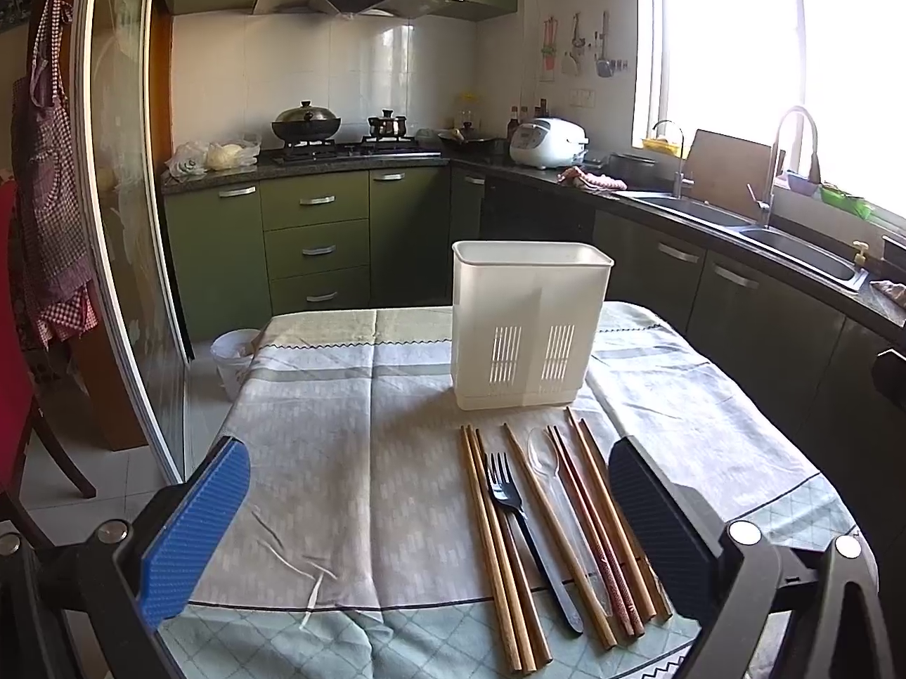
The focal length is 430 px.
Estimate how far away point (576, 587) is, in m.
0.251
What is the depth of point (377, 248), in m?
1.961
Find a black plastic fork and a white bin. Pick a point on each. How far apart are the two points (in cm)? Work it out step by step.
Black plastic fork: pixel (499, 477), depth ≈ 34.4 cm
White bin: pixel (526, 300), depth ≈ 37.7 cm
Offset across the image ≈ 15.2 cm
Depth offset = 37.7 - 34.4 = 3.3 cm
Total distance = √(offset across the image² + depth offset²) = √(15.2² + 3.3²) = 15.6 cm
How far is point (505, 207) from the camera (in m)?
1.628
